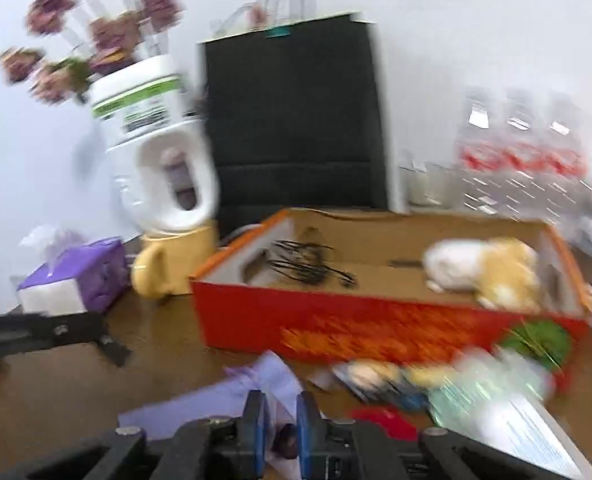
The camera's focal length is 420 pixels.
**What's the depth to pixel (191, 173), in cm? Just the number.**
49.5

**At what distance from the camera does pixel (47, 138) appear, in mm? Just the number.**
912

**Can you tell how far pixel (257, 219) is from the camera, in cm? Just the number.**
63.0

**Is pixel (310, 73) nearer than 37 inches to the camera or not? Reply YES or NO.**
YES

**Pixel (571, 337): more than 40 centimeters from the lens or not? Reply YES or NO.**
NO

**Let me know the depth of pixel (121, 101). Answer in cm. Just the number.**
43.2

